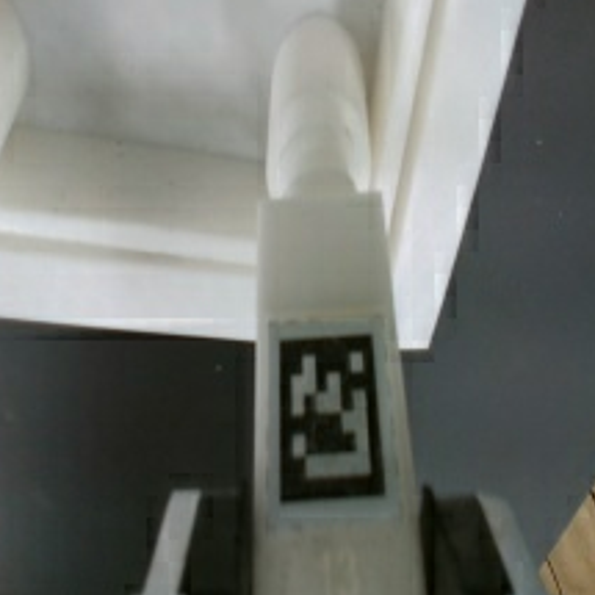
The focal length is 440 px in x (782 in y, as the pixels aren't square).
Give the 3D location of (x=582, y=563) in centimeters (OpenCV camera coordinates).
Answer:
(122.3, 64.1, 185.7)

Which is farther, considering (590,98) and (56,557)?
(56,557)

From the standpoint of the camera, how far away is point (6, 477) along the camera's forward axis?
26.9 centimetres

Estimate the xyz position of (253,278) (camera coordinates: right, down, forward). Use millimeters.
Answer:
(-16, -4, 156)

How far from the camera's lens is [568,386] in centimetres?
23.1

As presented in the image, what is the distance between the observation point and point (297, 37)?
14.2cm

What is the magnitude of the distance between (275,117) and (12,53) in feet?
0.280

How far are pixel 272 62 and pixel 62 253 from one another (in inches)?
3.20

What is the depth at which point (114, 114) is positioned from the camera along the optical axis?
6.29 inches

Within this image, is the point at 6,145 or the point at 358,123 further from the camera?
the point at 6,145

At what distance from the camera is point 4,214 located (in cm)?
14.7

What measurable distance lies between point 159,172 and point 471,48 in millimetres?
107

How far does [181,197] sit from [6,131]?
0.054 meters

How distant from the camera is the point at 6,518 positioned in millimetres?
290

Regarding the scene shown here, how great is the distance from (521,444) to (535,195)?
0.357ft

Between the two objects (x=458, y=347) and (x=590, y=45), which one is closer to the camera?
(x=590, y=45)

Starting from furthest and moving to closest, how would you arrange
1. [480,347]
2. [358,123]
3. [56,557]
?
[56,557]
[480,347]
[358,123]

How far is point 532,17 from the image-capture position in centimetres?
14.7

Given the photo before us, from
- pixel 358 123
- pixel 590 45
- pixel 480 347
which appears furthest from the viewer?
pixel 480 347

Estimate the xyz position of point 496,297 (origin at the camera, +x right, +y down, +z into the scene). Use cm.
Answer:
(9.3, 0.0, 20.3)

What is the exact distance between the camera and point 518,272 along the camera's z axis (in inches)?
7.72

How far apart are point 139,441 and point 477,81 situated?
0.681 feet

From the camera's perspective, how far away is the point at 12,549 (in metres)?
0.308
